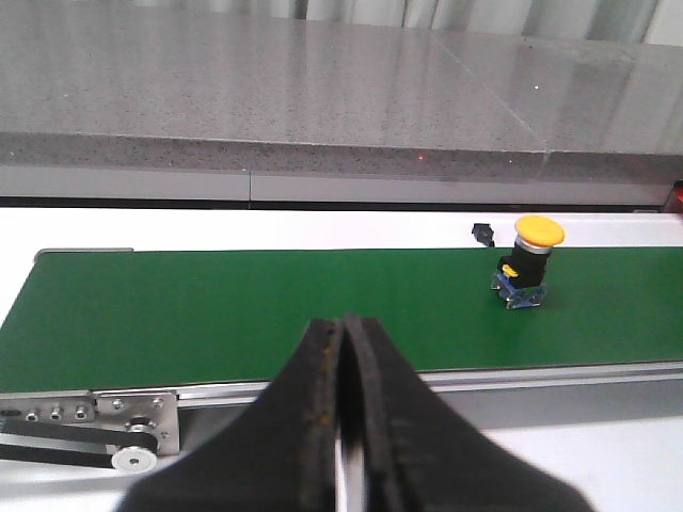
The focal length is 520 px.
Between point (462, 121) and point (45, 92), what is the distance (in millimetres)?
540

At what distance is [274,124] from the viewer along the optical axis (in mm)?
652

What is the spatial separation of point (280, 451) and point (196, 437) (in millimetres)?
365

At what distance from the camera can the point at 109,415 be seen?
348mm

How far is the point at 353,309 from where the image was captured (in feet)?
1.40

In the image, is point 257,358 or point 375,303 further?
point 375,303

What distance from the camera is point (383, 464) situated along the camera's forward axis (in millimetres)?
66

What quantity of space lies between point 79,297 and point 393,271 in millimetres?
257

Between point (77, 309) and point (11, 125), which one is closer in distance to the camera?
point (77, 309)

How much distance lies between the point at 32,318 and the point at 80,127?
281 mm

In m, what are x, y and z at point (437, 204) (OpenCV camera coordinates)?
(0.127, -0.038, 0.701)

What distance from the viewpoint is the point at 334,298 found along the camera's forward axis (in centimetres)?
43.5

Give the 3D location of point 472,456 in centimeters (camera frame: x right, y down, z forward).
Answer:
(1.6, 2.7, 6.4)

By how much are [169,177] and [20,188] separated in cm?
16.8

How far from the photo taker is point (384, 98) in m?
0.77

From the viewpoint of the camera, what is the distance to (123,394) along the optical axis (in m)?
0.34

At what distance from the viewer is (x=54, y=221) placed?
602 millimetres

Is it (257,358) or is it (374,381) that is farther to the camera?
(257,358)

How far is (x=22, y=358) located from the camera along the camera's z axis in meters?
0.36

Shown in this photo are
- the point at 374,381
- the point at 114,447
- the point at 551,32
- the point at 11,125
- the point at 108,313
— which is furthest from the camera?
the point at 551,32

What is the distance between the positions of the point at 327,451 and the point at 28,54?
0.90 metres

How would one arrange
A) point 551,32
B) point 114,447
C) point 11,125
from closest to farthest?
point 114,447 < point 11,125 < point 551,32

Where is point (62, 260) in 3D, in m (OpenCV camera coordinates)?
(-0.234, 0.024, 0.441)
